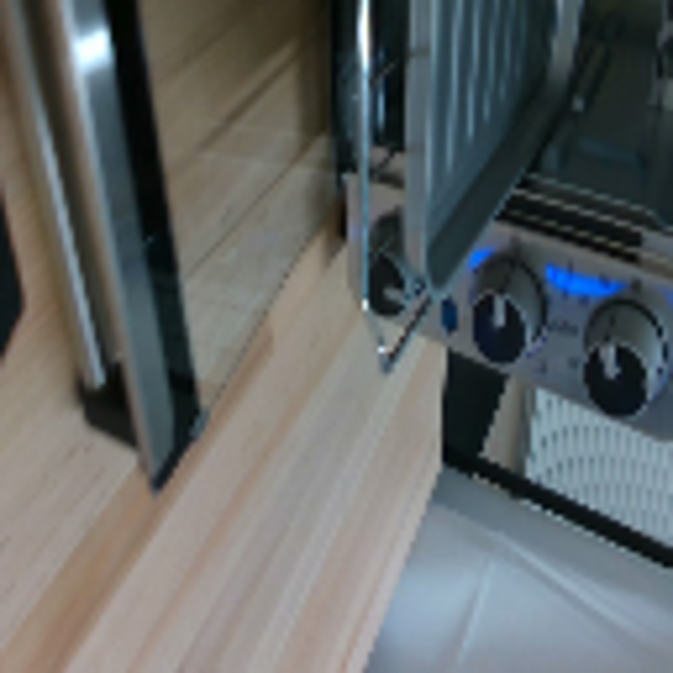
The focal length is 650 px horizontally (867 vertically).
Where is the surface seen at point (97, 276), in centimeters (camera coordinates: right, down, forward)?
(-8.2, -1.5, 22.2)

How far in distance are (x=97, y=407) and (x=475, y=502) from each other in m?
0.660

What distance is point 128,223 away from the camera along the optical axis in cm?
19.5

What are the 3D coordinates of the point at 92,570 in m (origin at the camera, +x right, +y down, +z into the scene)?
(-0.100, 0.072, 0.268)

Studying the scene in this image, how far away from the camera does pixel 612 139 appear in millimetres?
349

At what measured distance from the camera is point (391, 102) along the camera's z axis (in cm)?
36.5

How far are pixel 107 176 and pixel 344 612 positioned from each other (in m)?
0.455

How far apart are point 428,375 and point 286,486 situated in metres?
0.291

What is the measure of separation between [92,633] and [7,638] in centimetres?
4.6

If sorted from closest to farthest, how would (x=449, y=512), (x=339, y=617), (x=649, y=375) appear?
(x=649, y=375)
(x=339, y=617)
(x=449, y=512)

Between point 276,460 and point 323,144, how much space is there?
0.146 meters

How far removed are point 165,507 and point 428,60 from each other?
19.3 cm

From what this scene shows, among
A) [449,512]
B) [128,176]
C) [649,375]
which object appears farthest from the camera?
[449,512]

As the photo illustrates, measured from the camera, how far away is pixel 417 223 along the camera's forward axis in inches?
9.47

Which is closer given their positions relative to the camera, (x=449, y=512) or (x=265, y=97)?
(x=265, y=97)

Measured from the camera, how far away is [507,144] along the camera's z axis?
32.5cm

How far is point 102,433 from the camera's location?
237 mm

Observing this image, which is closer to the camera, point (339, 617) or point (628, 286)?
point (628, 286)

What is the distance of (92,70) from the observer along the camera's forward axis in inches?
6.87

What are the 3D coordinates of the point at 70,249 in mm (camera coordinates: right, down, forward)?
(-87, -21, 214)

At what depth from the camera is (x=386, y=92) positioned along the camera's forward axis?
0.364 m

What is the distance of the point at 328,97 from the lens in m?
0.363
